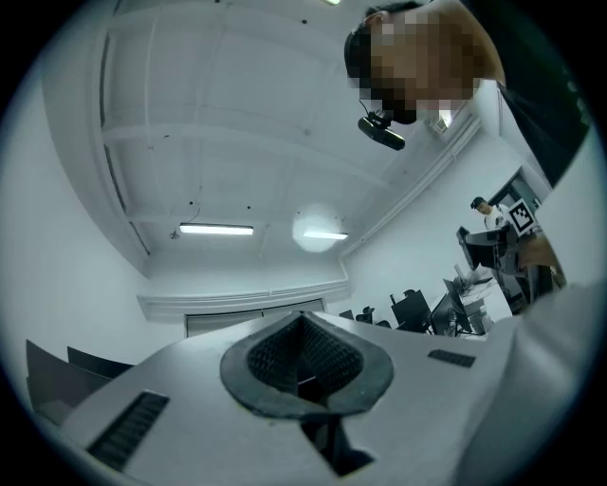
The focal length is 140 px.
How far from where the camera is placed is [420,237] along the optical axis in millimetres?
2767

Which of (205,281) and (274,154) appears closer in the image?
(274,154)

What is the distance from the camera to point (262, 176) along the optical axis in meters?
2.261

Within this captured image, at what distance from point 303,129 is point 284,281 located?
3.295 m

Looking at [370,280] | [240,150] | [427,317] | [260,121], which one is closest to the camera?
[427,317]

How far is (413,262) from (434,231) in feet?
2.882

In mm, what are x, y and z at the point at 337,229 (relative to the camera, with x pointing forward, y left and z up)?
(4068, -987, 374)

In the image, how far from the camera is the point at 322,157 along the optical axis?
2.115 m

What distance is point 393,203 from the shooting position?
315.8 centimetres

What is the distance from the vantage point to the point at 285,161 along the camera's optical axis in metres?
2.185

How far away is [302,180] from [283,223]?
3.349 feet

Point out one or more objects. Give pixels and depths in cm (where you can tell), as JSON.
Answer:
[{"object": "ceiling", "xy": [237, 124], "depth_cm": 150.1}, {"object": "person", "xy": [541, 85]}]

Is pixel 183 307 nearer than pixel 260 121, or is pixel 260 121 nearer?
pixel 260 121

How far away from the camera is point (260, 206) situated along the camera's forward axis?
273.5 cm

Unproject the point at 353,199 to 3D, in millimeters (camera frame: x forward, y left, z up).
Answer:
(3311, -1225, 1036)

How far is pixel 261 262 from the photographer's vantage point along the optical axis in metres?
3.638

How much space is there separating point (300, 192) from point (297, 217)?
2.248 ft

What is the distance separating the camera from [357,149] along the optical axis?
2.258 metres
